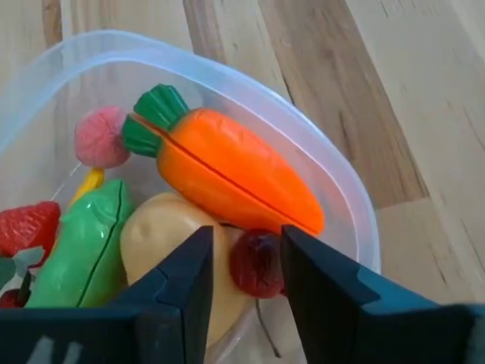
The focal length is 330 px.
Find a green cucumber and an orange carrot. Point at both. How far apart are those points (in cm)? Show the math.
Green cucumber: pixel (84, 256), depth: about 11.8 cm
Orange carrot: pixel (234, 171), depth: about 11.2 cm
Gap across the image: about 6.2 cm
Depth gap = 11.8 - 11.2 = 0.6 cm
Straight-line distance = sqrt(gap across the image^2 + depth gap^2) = sqrt(6.2^2 + 0.6^2) = 6.2 cm
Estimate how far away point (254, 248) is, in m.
0.110
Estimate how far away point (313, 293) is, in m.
0.078
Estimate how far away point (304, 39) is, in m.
0.175
